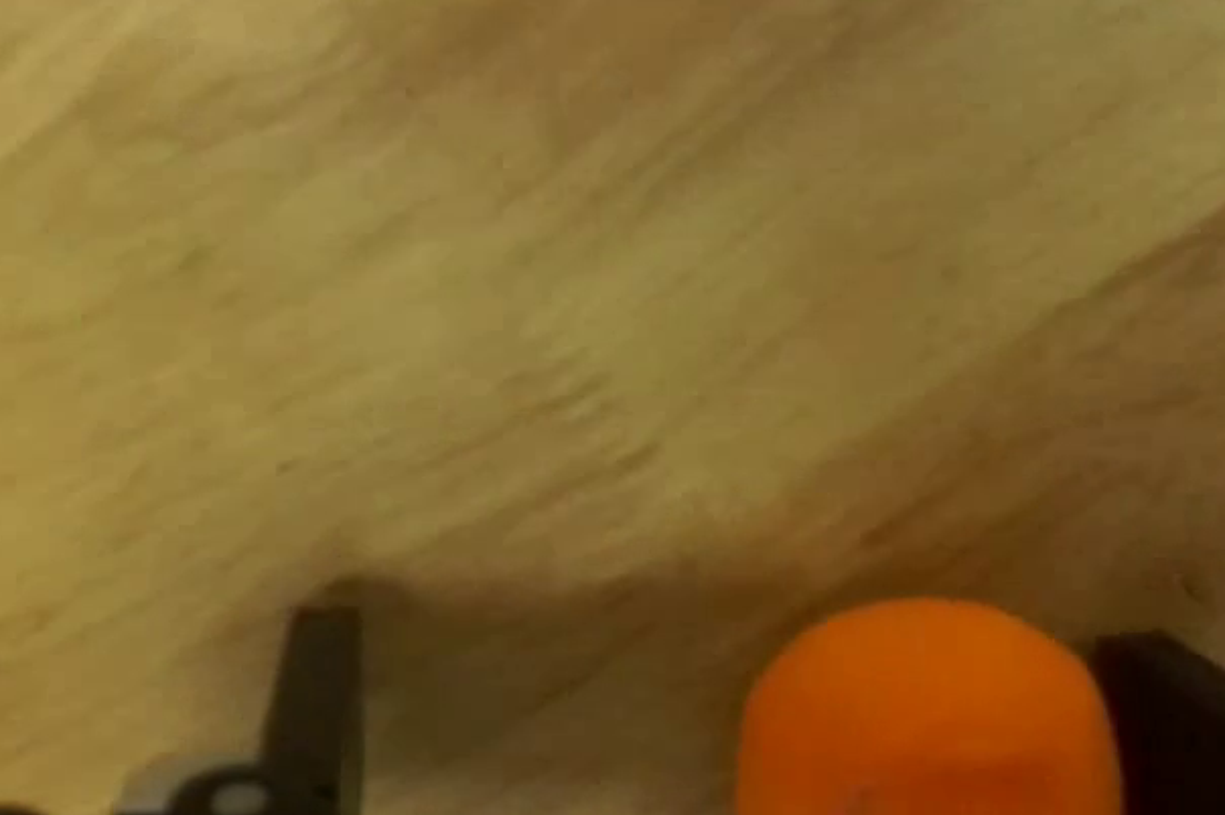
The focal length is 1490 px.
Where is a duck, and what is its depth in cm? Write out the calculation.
Position in the image: (923, 773)
Edges: (736, 803), (1121, 795)
Span in pixels = √((1121 − 736)² + (803 − 795)²) = 385 px
True span ≈ 3.6 cm
Depth = focal length × true span / span in pixels = 1490 × 3.6 / 385 = 13.9 cm
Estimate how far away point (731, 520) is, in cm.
15.8
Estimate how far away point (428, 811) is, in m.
0.17
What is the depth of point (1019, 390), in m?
0.15
